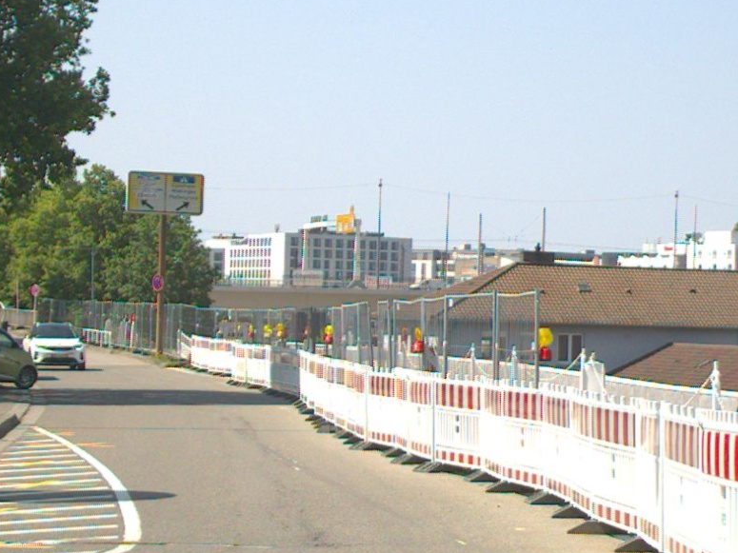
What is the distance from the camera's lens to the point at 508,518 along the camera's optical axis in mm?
27434

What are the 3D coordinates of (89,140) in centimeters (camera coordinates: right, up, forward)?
(-605, 292, 7100)

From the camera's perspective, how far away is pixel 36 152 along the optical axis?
232ft

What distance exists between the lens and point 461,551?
23.1 meters

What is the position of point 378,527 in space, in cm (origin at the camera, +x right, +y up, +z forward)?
(8, -199, 2599)

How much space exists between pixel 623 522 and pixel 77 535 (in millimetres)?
4255

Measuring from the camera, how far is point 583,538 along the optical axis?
24.8m

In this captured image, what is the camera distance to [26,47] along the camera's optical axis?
70.6 metres

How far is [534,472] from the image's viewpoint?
31.7 metres

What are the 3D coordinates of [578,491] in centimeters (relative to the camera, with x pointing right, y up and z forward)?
(191, -195, 2974)

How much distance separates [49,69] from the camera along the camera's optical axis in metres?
70.9

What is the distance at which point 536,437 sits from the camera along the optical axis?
31693mm

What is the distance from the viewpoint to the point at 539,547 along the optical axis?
23734mm
